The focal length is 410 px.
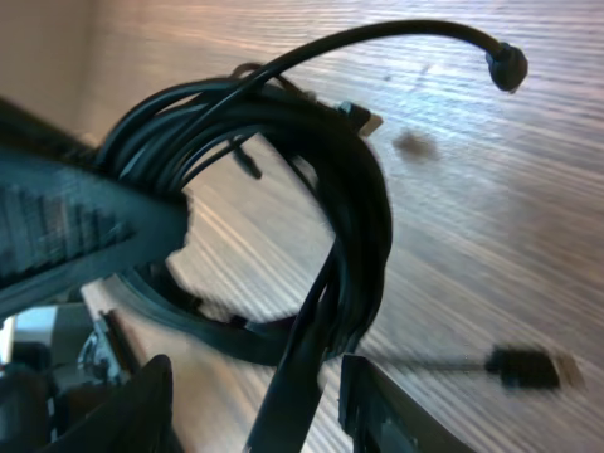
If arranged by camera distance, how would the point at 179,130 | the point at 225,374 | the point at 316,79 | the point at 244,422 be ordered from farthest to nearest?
the point at 225,374
the point at 244,422
the point at 316,79
the point at 179,130

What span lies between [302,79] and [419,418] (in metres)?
0.26

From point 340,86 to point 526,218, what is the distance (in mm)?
136

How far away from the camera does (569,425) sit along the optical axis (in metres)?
0.17

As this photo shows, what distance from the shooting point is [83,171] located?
109 mm

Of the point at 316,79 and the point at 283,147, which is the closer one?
the point at 283,147

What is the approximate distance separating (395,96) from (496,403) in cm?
15.9

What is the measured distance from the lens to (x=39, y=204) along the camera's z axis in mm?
108

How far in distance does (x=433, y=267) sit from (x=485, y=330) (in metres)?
0.04

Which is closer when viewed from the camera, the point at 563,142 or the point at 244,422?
the point at 563,142

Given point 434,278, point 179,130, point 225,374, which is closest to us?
point 179,130

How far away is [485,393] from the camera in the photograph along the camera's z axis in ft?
0.62

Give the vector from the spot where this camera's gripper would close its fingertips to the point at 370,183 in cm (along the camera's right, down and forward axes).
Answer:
(3.0, -4.8, 3.0)

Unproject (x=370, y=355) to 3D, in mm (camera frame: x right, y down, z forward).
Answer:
(37, 72, 231)

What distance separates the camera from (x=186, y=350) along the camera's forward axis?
0.38m

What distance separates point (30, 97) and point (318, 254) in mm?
691

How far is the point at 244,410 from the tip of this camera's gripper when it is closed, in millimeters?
243

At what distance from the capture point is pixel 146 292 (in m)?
0.13

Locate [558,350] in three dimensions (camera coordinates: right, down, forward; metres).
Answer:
(0.100, 0.049, 0.170)

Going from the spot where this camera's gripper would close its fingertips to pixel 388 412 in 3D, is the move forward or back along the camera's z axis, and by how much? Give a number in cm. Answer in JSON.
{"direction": "back", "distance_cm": 2.6}

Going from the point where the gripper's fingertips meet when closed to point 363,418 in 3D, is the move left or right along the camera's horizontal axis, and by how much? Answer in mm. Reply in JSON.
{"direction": "right", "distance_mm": 21}

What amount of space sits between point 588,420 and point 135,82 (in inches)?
21.81

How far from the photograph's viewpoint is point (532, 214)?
0.18 meters

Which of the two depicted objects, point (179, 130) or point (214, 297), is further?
point (214, 297)

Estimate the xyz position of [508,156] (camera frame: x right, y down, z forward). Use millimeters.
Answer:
(90, -31, 187)

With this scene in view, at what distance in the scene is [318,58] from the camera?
0.28m

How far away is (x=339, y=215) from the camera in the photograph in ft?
0.41
